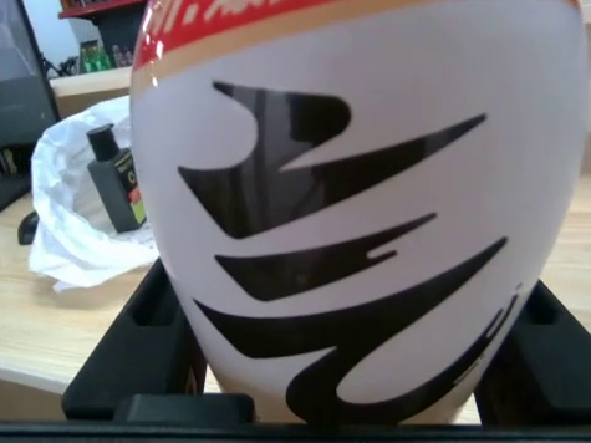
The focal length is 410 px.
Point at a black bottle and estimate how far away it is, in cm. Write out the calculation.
Position in the image: (112, 171)
Opposite edges: (102, 126), (125, 230)
Apparent size = sqrt((125 - 102)^2 + (230 - 126)^2) = 107 px
Real size: about 13.9 cm
Distance = focal length * real size / apparent size = 410 * 13.9 / 107 = 53.3 cm
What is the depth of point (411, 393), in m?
0.070
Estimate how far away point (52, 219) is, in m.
0.475
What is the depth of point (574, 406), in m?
0.064
